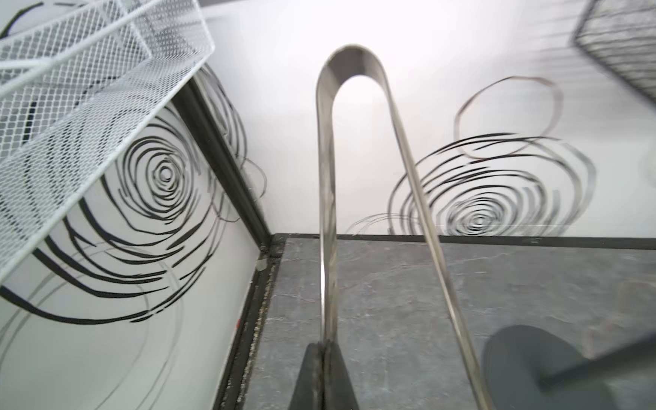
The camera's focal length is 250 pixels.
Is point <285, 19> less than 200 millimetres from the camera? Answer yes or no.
no
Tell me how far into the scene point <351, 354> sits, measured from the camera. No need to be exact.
374 millimetres
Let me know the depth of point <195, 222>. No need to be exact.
368 millimetres
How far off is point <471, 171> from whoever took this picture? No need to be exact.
410 millimetres
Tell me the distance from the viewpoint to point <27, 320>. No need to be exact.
186 millimetres
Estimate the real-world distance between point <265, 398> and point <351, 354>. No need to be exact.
136 millimetres
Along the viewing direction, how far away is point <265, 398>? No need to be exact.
352 millimetres
